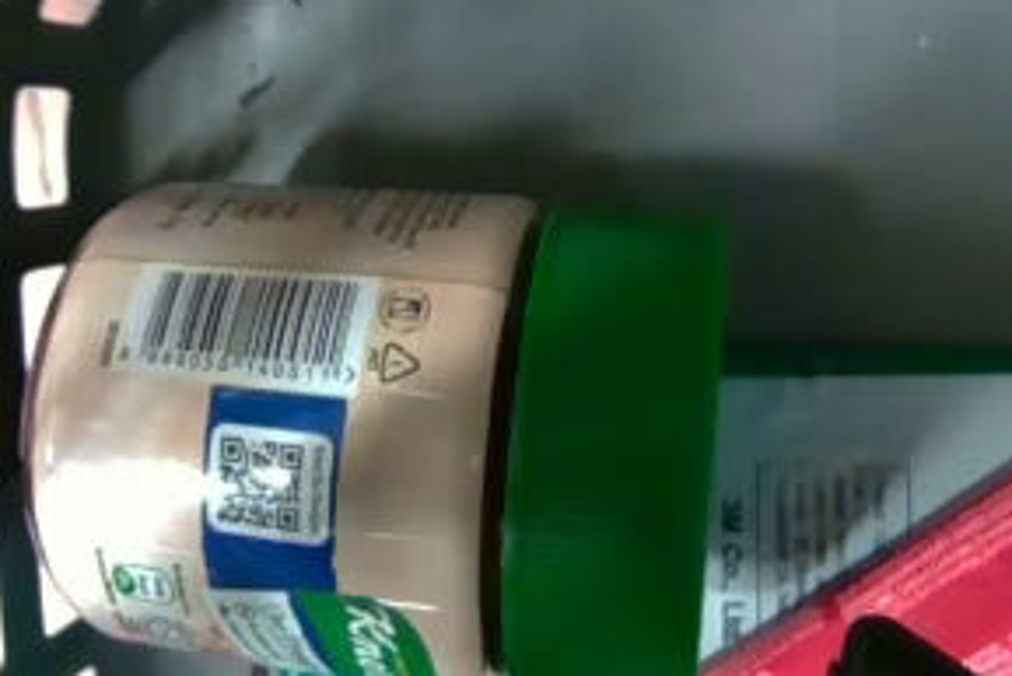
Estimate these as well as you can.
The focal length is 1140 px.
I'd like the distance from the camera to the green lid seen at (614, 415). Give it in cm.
12.4 centimeters
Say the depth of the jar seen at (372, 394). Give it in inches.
5.1 inches
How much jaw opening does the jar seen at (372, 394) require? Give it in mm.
80 millimeters
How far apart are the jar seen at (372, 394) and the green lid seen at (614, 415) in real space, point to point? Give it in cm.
2.7 centimeters
